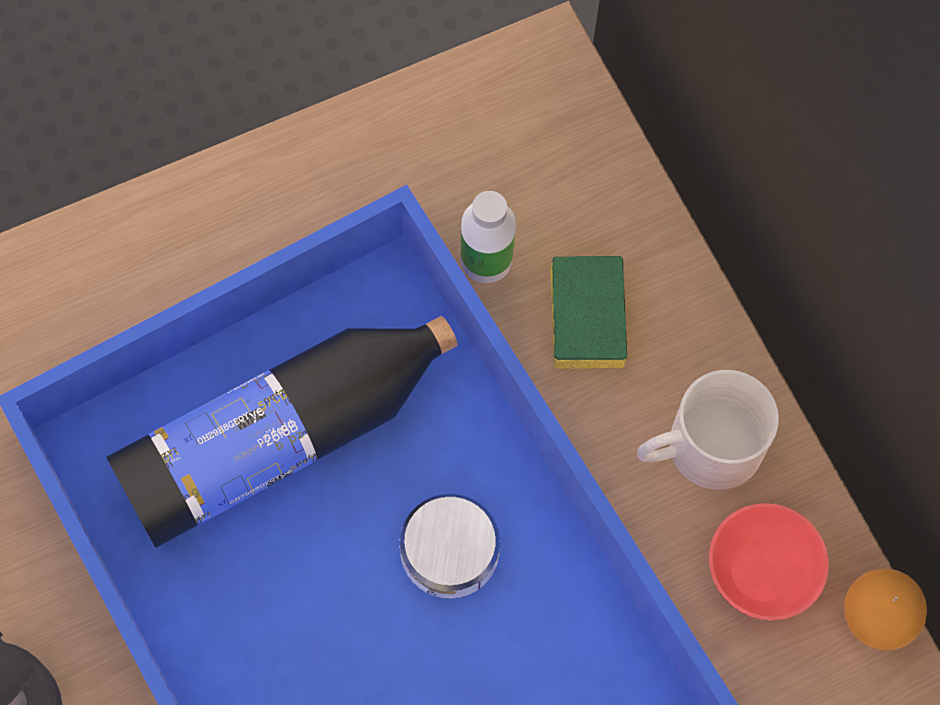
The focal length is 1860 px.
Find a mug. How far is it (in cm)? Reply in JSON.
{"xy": [719, 430], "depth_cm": 165.1}
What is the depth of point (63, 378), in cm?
158.6
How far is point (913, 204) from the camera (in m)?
1.375
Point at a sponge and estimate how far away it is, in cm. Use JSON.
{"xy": [588, 312], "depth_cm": 166.3}
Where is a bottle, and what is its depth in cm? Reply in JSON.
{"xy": [487, 238], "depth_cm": 162.3}
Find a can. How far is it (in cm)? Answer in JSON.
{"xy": [450, 545], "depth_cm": 157.4}
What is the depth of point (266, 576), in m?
1.598
